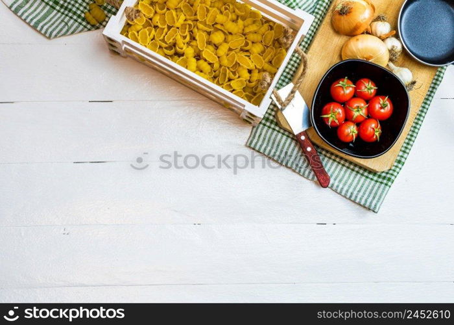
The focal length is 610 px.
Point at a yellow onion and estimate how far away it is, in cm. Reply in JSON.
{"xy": [366, 49], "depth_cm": 102.4}
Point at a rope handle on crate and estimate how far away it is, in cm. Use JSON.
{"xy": [296, 78], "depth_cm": 106.8}
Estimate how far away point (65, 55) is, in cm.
110.7
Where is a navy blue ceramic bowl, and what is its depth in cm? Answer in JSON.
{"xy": [383, 89], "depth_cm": 104.5}
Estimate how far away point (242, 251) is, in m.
1.116
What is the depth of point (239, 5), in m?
1.031
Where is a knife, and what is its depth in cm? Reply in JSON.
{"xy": [299, 130], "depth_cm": 105.2}
